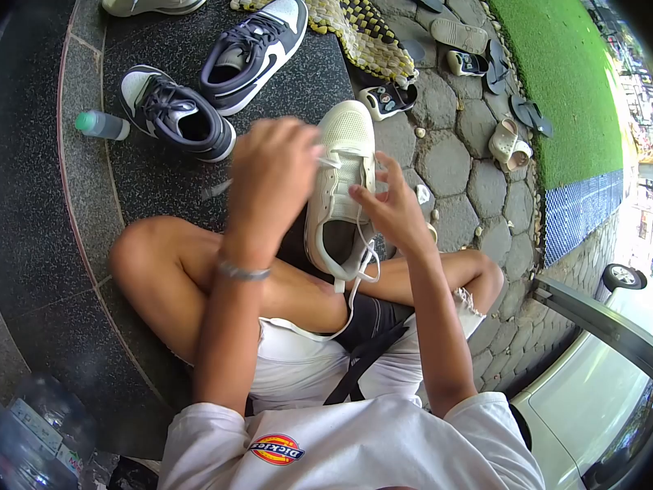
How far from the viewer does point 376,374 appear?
0.391 m

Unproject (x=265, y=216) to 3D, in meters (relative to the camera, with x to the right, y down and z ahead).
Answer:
(-0.057, -0.027, 0.229)

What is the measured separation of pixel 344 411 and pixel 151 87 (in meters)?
0.573

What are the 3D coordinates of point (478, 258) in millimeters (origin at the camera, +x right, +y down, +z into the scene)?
(310, 25, 445)

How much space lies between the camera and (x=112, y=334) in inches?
10.71

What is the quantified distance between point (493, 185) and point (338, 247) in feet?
2.098

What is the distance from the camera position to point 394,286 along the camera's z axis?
1.450ft

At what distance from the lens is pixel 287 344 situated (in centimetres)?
35.1

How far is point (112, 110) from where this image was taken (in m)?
0.308

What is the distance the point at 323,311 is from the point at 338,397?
137 mm

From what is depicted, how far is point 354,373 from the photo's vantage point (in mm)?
346

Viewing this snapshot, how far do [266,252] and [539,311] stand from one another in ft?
4.756

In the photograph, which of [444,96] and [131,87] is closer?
[131,87]

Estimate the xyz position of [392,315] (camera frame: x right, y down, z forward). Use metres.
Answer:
(0.121, 0.126, 0.432)

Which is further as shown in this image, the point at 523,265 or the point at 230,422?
the point at 523,265

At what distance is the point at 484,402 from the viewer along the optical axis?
239 millimetres

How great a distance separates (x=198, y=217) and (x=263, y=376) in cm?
29.4

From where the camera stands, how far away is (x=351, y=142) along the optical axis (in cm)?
36.5

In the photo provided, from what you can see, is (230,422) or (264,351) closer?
(230,422)

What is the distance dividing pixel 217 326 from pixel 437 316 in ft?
0.891

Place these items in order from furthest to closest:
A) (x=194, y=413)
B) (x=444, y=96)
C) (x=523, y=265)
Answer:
(x=523, y=265), (x=444, y=96), (x=194, y=413)

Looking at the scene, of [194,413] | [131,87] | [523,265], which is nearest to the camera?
[194,413]

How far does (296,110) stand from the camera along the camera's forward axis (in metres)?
0.401
